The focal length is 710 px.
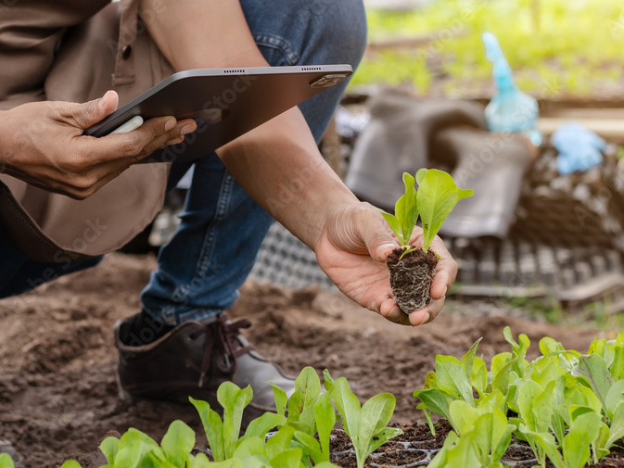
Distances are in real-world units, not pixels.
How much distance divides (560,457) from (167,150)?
35.4 inches

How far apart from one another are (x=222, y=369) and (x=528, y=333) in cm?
117

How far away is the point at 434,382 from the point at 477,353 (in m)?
1.07

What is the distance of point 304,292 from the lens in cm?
272

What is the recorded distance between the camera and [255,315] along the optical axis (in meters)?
2.41

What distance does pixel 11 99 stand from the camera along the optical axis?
140 centimetres

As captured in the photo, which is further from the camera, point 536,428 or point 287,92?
point 287,92

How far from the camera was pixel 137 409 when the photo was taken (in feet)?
5.63

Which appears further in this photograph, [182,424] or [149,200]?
[149,200]

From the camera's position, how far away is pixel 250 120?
131cm

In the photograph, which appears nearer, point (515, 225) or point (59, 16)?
point (59, 16)

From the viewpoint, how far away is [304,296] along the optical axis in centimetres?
272

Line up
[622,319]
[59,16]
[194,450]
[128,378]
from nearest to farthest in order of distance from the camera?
[194,450] < [59,16] < [128,378] < [622,319]

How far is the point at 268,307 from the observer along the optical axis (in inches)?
98.8

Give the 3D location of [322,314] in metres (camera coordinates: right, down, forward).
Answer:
(0.04, 0.29, 2.61)

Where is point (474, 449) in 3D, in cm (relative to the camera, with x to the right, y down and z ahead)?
(19, 25, 85)

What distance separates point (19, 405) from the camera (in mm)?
1759

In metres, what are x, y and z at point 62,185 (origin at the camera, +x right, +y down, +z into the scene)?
(-0.42, -0.08, 1.18)

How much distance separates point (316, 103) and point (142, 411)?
2.77ft

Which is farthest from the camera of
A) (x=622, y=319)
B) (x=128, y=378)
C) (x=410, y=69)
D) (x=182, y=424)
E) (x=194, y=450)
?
(x=410, y=69)

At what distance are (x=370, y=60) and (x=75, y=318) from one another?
15.1 feet

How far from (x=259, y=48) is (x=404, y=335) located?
1.07 m

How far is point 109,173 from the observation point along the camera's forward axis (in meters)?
1.19
